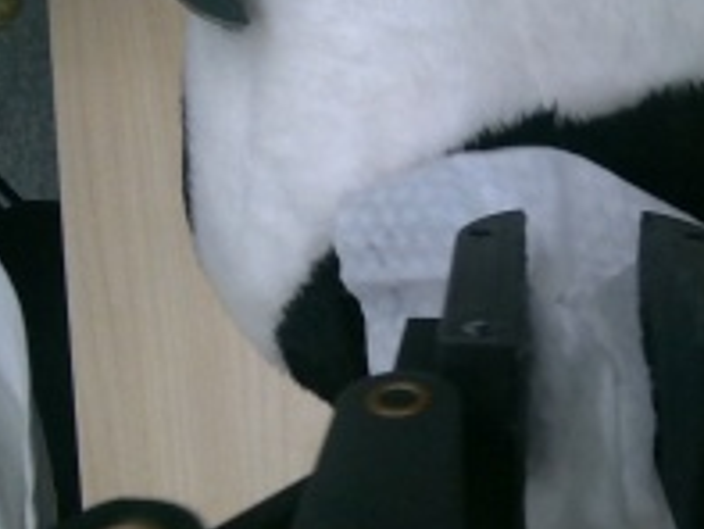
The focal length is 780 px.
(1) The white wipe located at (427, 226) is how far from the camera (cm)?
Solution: 11 cm
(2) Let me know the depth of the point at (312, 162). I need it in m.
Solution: 0.14 m
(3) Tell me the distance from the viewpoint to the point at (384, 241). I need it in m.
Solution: 0.12 m
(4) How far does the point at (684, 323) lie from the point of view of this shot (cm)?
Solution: 7 cm
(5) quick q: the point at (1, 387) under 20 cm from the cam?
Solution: No
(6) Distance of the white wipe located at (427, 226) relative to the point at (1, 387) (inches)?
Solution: 11 in
